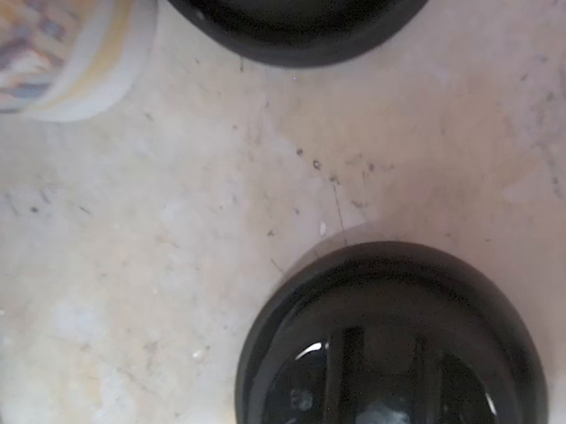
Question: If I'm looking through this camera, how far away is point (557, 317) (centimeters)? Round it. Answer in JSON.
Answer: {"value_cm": 11}

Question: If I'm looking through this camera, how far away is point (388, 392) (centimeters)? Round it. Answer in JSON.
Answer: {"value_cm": 10}

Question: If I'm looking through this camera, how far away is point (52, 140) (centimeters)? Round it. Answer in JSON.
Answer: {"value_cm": 16}

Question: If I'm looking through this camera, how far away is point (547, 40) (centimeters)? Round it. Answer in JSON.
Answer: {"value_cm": 11}

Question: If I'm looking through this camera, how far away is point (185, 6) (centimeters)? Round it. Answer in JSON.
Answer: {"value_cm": 13}

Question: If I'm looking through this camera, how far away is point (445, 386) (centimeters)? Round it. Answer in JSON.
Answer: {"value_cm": 10}

